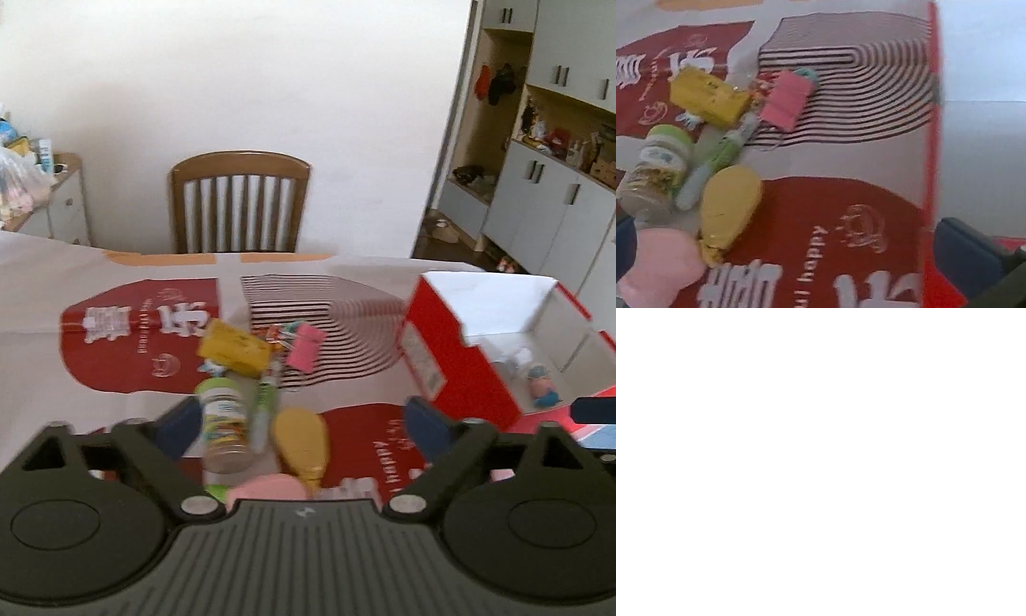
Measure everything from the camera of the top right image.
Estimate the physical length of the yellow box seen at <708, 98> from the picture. Approx. 7.7 cm.
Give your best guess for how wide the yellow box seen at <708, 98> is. Approx. 4.4 cm.
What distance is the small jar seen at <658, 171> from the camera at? Approx. 37.0 cm.
